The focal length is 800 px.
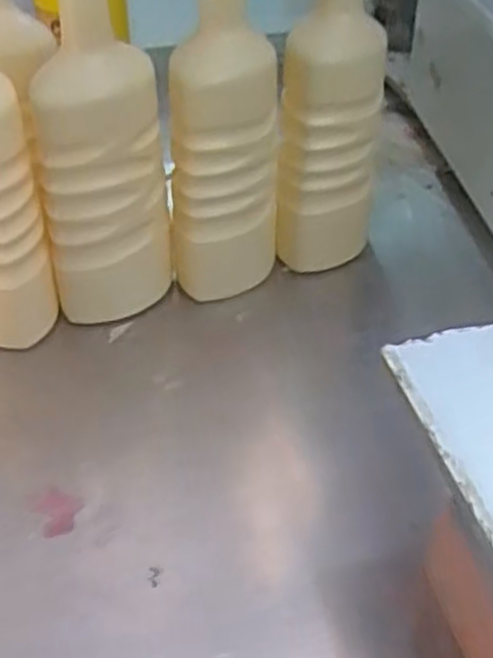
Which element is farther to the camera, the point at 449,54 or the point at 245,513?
the point at 449,54

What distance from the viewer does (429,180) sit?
0.78 metres

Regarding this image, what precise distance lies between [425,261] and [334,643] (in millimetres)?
388

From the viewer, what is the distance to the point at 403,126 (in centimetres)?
85.7

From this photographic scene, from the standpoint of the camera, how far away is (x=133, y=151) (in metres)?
0.54

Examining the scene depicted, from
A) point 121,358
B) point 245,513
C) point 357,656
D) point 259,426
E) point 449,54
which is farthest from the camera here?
point 449,54

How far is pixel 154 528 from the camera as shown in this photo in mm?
464

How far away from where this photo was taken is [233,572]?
17.24 inches

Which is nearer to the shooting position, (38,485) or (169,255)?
(38,485)

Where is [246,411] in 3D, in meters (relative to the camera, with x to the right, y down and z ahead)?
(0.000, 0.055, 0.533)

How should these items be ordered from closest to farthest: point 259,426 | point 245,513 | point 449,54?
point 245,513 → point 259,426 → point 449,54

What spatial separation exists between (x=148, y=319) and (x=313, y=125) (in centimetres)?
18.8

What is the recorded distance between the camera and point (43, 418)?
53.4 centimetres

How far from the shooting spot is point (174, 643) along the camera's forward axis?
1.328ft

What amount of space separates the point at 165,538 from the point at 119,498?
4.3 centimetres

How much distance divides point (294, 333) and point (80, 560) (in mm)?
253

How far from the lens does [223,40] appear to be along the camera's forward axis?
0.53 metres

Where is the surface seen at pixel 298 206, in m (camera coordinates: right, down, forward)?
(0.041, -0.095, 0.631)

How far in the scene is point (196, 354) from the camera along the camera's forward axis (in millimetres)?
585

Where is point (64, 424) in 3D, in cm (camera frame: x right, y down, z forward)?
(-12.1, 6.4, 52.8)

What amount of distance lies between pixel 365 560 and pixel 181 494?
11.8 cm

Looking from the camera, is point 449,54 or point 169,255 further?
point 449,54

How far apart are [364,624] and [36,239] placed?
0.33 meters
